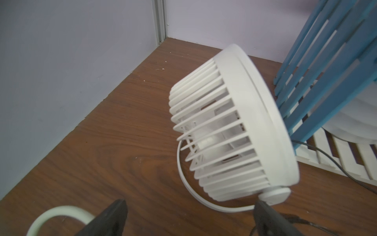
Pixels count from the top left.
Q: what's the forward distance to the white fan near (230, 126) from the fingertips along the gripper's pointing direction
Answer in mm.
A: 24
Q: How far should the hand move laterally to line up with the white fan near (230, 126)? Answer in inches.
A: right: 1.2
